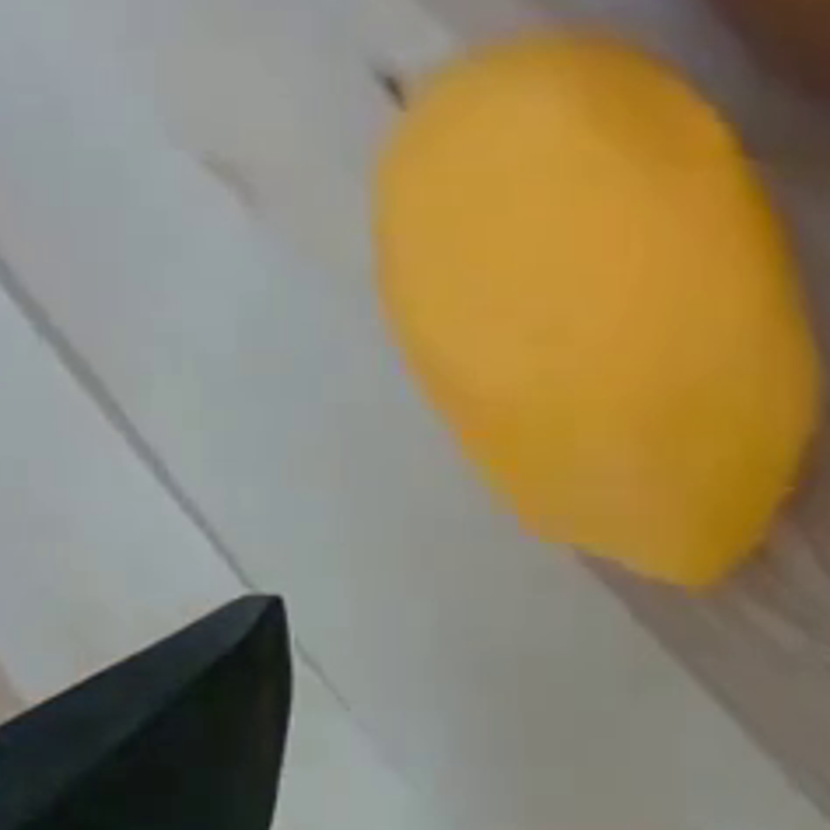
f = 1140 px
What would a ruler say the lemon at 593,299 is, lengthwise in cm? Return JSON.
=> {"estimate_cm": 7.5}
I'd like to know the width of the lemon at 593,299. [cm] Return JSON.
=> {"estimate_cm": 4.9}
